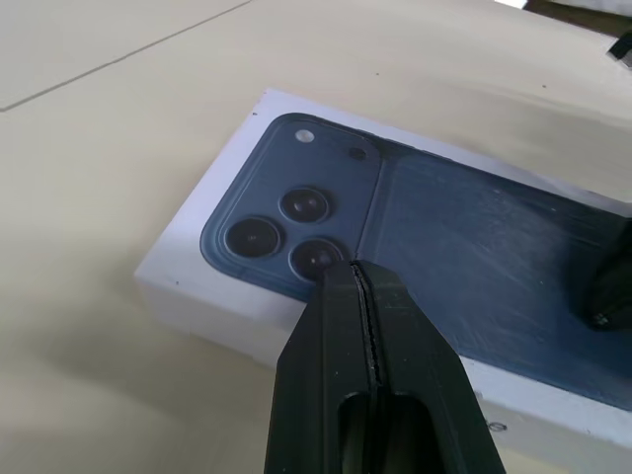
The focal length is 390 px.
depth check: the shallow white box near x=198, y=291 vs the point at x=47, y=95, which is farther
=> The point at x=47, y=95.
depth check: the point at x=24, y=443 vs the point at x=576, y=231, which is farther
=> The point at x=576, y=231.
depth check: the point at x=609, y=398 vs the point at x=289, y=378, which is farther
=> The point at x=609, y=398.
depth check: the point at x=553, y=202 vs the point at x=71, y=452, which is farther
=> The point at x=553, y=202.
dist the shallow white box near x=198, y=291 to the point at x=553, y=202 in centimeters?
=> 12.7 cm.
